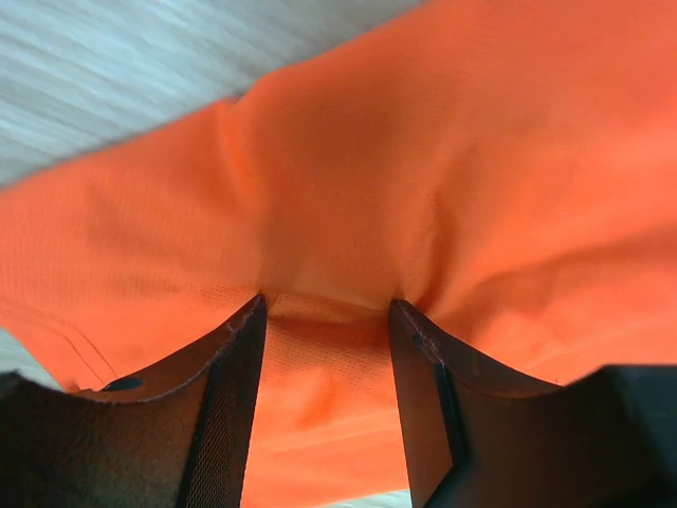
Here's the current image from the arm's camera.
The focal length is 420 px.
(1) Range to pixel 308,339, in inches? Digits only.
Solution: 6.1
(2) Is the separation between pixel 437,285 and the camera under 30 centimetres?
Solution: yes
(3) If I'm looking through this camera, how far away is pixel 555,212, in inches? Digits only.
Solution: 5.2
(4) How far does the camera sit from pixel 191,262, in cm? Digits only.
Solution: 14.0
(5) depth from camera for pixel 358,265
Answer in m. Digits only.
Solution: 0.141
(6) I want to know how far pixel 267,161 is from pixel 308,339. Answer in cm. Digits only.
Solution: 6.8
